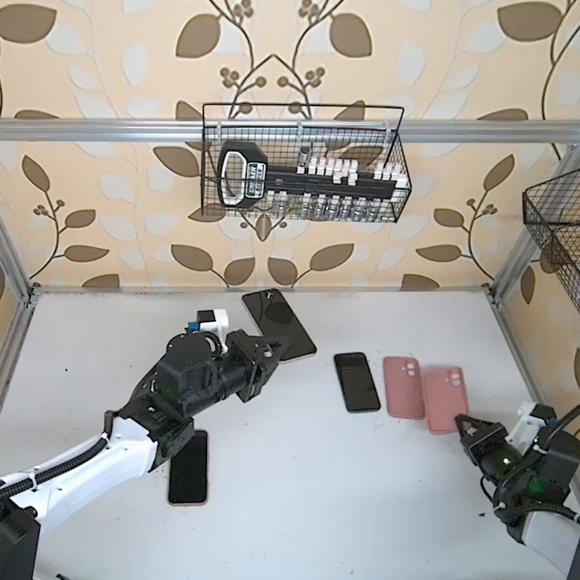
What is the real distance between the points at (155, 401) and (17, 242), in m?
0.719
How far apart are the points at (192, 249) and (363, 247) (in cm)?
40.1
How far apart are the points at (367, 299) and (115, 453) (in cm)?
85.8
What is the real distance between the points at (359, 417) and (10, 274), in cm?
87.2
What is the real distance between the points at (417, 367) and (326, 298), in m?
0.266
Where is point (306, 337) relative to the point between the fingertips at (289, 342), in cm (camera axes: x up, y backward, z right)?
0.7, -1.4, 2.9
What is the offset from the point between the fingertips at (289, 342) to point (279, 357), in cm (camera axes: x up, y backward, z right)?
-2.2, 3.7, -1.9
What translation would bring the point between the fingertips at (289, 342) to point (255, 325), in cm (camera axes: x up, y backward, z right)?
2.5, -1.6, -5.1
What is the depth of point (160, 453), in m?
0.612
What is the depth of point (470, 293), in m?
1.219
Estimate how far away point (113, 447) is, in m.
0.554
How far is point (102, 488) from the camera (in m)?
0.539
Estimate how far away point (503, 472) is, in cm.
75.9
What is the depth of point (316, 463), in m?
0.940
